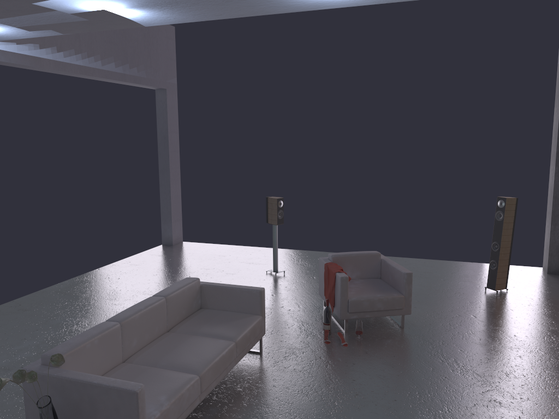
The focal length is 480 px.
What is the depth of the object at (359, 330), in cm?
577.4
